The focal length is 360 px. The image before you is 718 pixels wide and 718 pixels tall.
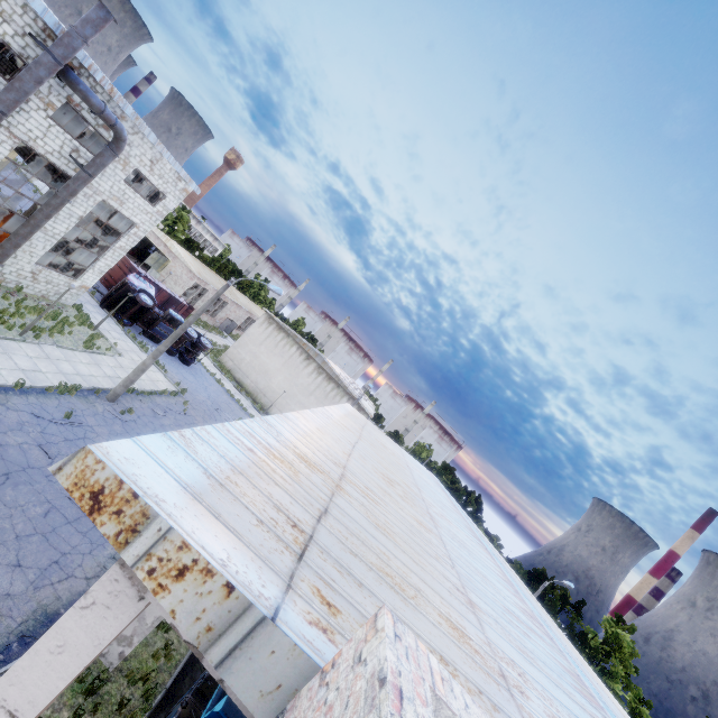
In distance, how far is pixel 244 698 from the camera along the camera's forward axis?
2.12 meters

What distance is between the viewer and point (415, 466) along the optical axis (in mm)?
18578

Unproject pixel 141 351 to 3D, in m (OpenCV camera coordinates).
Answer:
(-16.04, -0.54, 26.53)

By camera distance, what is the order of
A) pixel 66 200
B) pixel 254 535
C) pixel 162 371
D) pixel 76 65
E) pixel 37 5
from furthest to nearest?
pixel 162 371, pixel 66 200, pixel 76 65, pixel 37 5, pixel 254 535

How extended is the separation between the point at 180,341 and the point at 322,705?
107ft

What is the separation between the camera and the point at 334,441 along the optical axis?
28.1 feet

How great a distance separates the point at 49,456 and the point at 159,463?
1430cm

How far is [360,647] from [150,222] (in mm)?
27351

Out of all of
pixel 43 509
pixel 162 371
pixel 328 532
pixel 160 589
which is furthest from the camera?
pixel 162 371

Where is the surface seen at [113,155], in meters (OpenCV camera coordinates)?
(-11.77, -9.78, 17.23)

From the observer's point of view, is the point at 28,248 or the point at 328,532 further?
the point at 28,248

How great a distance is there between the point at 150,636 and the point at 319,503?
35.4ft

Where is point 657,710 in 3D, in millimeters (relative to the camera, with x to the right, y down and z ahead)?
(65688, 77273, 78875)

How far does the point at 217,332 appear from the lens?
5206 centimetres

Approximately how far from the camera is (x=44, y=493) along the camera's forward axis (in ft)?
38.4

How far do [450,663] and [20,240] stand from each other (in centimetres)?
2323

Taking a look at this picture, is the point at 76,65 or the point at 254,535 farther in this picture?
the point at 76,65

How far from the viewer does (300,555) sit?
3.03m

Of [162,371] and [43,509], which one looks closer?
[43,509]

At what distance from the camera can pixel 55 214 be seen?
56.9ft

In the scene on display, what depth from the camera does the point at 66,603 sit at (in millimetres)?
9711

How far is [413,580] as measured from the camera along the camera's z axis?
4395 millimetres

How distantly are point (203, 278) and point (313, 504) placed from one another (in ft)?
152
